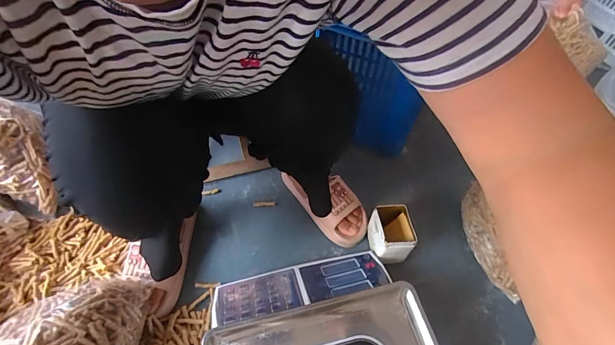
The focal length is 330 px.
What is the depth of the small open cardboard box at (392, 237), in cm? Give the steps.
Edges: (392, 204), (392, 263)
Actual size: about 12.1 cm
Apparent size = 263 - 204 = 59 px
Distance = focal length * actual size / apparent size = 330 * 12.1 / 59 = 67.7 cm
